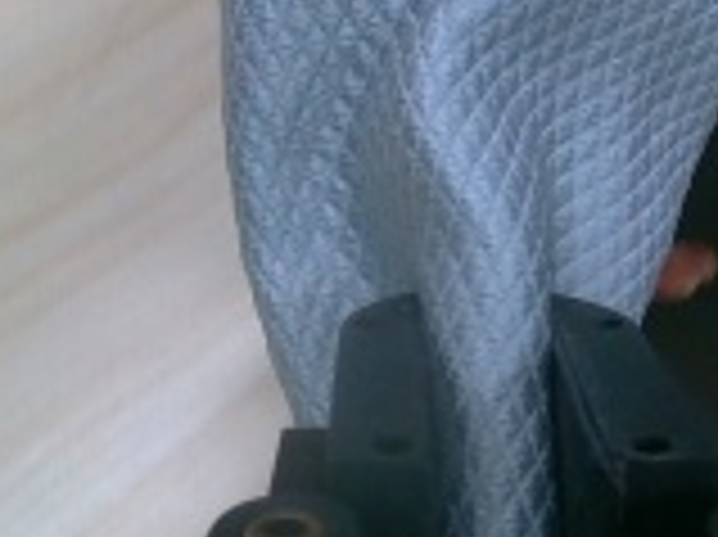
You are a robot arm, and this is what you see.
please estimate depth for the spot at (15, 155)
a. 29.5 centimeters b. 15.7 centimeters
a.
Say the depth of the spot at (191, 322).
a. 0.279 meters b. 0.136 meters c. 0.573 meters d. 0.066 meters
a.
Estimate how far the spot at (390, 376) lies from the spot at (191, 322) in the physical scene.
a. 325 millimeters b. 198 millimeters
b.
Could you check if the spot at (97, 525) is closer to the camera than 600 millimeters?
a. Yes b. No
a.
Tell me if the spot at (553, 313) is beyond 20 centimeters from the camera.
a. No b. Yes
a.
